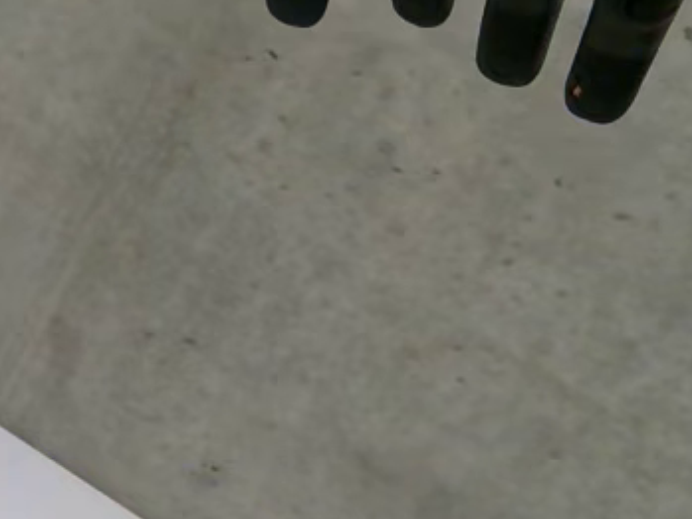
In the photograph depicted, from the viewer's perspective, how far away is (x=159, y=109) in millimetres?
696

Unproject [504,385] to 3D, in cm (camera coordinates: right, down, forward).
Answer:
(13.3, 10.7, 67.2)

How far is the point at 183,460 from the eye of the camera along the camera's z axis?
0.699 m

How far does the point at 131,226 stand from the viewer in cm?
70.0

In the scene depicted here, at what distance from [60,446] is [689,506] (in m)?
0.553

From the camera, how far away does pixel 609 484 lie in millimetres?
665

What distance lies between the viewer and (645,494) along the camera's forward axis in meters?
0.663

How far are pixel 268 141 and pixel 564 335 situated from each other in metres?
0.300

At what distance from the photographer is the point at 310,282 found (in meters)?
0.686

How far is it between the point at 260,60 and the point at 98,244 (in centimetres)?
22.2

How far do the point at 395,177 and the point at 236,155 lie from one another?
0.140m

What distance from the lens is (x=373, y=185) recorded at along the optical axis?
0.680m

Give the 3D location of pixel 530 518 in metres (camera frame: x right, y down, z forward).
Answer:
(0.156, 0.220, 0.672)

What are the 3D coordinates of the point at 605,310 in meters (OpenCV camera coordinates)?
(0.212, 0.042, 0.664)

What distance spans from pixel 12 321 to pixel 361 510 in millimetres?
368

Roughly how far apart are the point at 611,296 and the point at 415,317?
0.160m

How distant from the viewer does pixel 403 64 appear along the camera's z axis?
67.6 centimetres

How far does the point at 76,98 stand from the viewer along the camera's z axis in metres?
0.703
